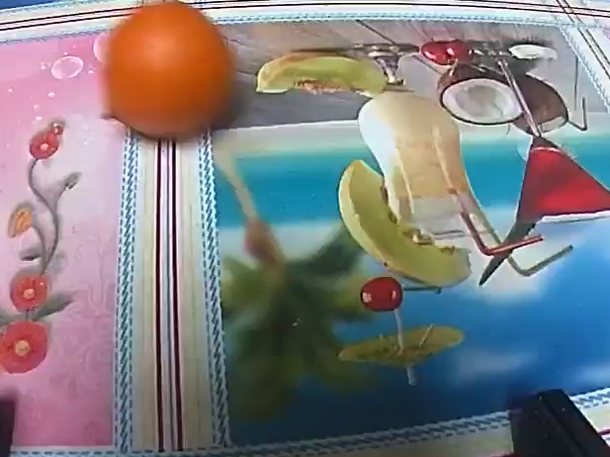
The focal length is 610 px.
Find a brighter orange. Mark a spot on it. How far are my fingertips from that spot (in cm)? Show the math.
Where the fingertips would meet: pixel (265, 385), depth ≈ 12.9 cm
Brighter orange: pixel (167, 59), depth ≈ 13.8 cm
Forward = object depth - fingertip depth = 13.8 - 12.9 = 0.9 cm
Right of the fingertips ≈ -2.3 cm
Down from the fingertips ≈ -7.3 cm
Straight-line distance = sqrt(forward^2 + right^2 + down^2) = sqrt(0.9^2 + (-2.3)^2 + (-7.3)^2) = 7.7 cm
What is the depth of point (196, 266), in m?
0.13
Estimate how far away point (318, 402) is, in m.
0.12
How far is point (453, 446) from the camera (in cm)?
10.8
